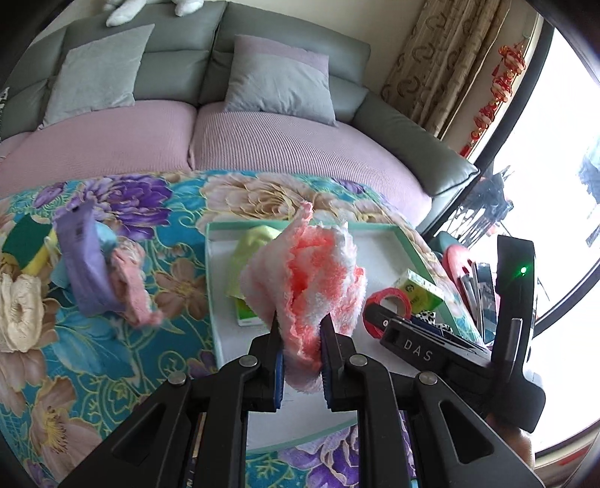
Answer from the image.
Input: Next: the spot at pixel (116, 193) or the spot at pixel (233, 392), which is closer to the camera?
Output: The spot at pixel (233, 392).
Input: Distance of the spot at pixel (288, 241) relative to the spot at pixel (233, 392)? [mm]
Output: Around 67 millimetres.
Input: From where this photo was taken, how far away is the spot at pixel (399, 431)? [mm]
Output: Around 43 millimetres.
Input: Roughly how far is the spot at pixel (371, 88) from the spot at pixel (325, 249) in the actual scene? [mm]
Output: Around 1683 millimetres.
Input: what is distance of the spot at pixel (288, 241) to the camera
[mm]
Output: Around 104 millimetres.
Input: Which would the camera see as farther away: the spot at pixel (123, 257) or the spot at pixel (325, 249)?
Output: The spot at pixel (123, 257).
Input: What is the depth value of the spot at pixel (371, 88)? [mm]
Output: Around 1204 millimetres.
